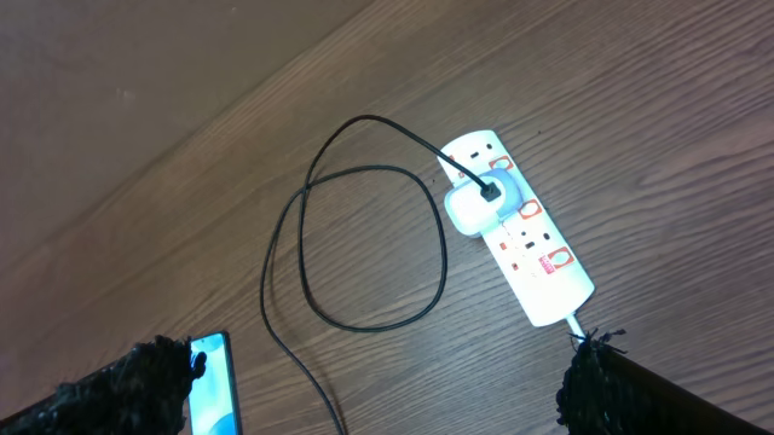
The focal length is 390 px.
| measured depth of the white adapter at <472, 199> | 37.3 cm |
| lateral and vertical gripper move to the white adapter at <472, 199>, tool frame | right 8.2 cm, down 7.0 cm |
